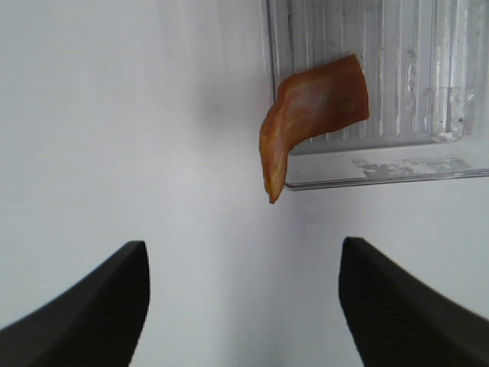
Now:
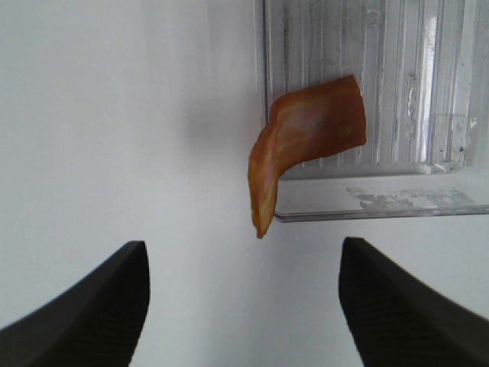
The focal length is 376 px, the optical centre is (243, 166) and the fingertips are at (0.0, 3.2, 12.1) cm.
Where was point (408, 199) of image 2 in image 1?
[409, 167]
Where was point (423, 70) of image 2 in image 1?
[421, 47]
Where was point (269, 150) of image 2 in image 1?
[278, 126]
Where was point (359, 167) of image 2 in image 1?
[363, 140]
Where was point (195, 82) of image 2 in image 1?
[208, 68]
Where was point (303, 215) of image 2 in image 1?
[312, 183]
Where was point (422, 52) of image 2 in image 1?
[418, 30]
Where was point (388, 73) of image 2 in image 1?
[387, 52]
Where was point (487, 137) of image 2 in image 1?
[485, 107]
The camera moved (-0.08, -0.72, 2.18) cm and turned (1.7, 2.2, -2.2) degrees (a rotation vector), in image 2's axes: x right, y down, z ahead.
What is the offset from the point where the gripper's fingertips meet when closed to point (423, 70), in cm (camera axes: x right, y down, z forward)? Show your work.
Match in image 1: (421, 47)
Lens distortion: small
Corrected for the turn = (421, 47) rotated by (-1.7, -2.2, 2.2) degrees = (406, 68)
Parallax in x = 406 - 423 = -17 px
Pixels from centre = 406 - 243 = 163 px
Depth = (focal length * move right - pixels from centre * move ahead) / parallax = (376 * (-0.08) - 163 * 2.18) / (-17) = (-30.08 - 355.34) / (-17) = -385.42 / (-17) = 22.7 cm
Right of the camera = (x - centre x) * depth / focal length = (423 - 243) * 22.7 / 376 = 10.9 cm
Down from the camera = (y - centre y) * depth / focal length = (70 - 166) * 22.7 / 376 = -5.8 cm
Offset = (right, down, depth) - fingertips = (10.9, -5.8, 22.7) - (0.0, 3.2, 12.1) = (10.9, -9.0, 10.6) cm
Between the fingers? no
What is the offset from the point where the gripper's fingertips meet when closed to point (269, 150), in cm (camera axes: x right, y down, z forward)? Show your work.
Match in image 1: (278, 126)
Lens distortion: small
Corrected for the turn = (278, 126) rotated by (-1.7, -2.2, 2.2) degrees = (265, 138)
Parallax in y = 138 - 150 = -12 px
Pixels from centre = 138 - 166 = -28 px
Depth = (focal length * move down - pixels from centre * move ahead) / parallax = (376 * (-0.72) - (-28) * 2.18) / (-12) = (-270.72 - (-61.04)) / (-12) = -209.68 / (-12) = 17.5 cm
Right of the camera = (x - centre x) * depth / focal length = (269 - 243) * 17.5 / 376 = 1.2 cm
Down from the camera = (y - centre y) * depth / focal length = (150 - 166) * 17.5 / 376 = -0.7 cm
Offset = (right, down, depth) - fingertips = (1.2, -0.7, 17.5) - (0.0, 3.2, 12.1) = (1.2, -3.9, 5.4) cm
Between the fingers? no
